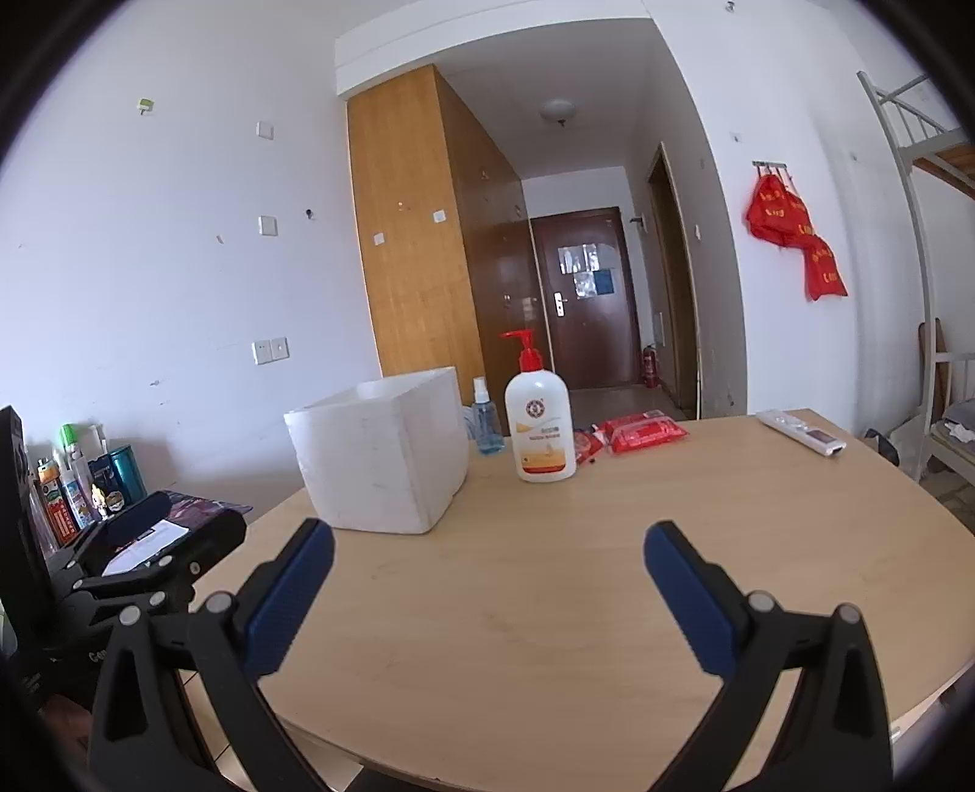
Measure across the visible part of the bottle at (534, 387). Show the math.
Real size ≈ 19.4 cm
Opposite edges: (526, 329), (548, 481)
Size in pixels = √((548 - 526)² + (481 - 329)²) = 154 px
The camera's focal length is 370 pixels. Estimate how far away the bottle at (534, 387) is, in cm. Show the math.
Depth = focal length · real size / size in pixels = 370 · 19.4 / 154 = 46.6 cm
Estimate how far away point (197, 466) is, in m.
0.900
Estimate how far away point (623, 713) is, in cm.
15.3
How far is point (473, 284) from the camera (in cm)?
177.0
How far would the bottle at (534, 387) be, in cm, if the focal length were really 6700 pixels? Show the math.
Depth = focal length · real size / size in pixels = 6700 · 19.4 / 154 = 844.0 cm
